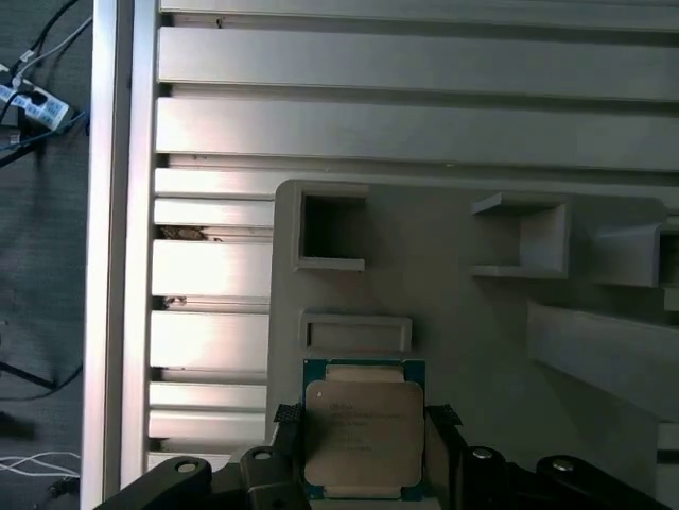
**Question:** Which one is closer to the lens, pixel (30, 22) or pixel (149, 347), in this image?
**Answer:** Pixel (149, 347) is in front.

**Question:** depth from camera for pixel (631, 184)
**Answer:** Looks like 9.3 inches.

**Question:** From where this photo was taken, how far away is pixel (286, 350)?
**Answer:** About 8.9 inches.

